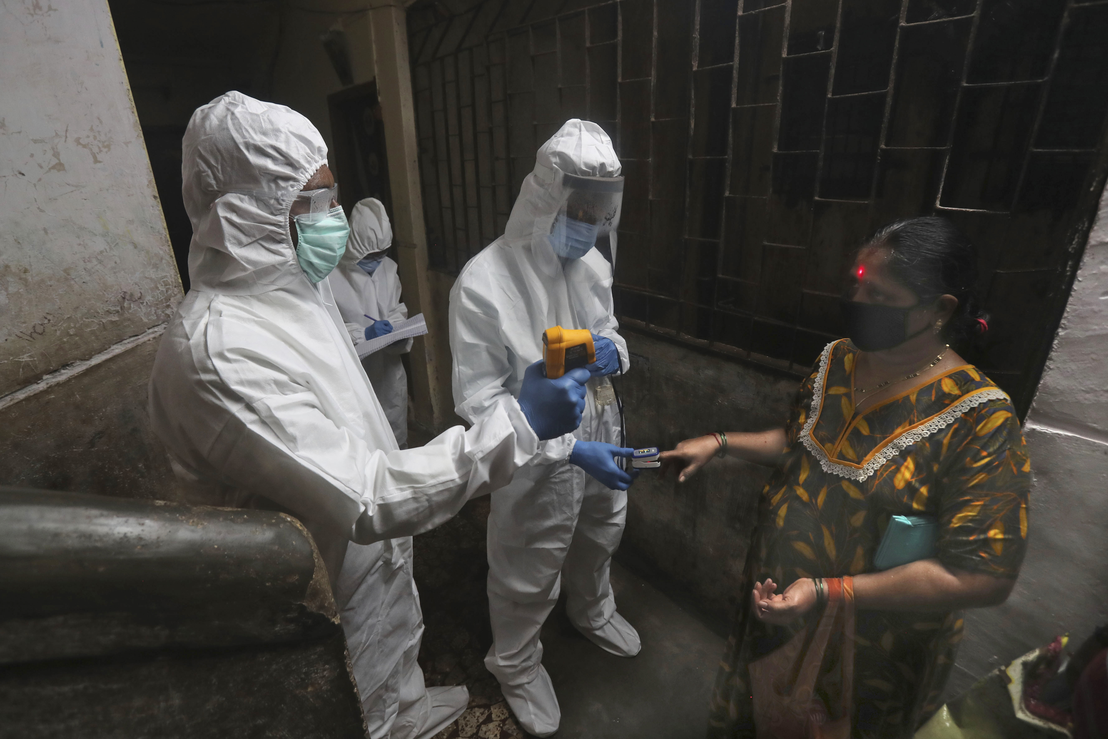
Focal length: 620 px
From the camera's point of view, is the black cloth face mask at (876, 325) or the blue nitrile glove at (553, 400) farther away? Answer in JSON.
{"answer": "blue nitrile glove"}
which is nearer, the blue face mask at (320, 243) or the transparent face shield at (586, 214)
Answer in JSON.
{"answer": "blue face mask"}
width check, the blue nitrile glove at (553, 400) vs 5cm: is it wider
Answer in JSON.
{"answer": true}
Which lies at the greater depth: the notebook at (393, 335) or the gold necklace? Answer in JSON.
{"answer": "notebook"}
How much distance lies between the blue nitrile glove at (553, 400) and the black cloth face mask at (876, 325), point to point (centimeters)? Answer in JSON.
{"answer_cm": 49.2}
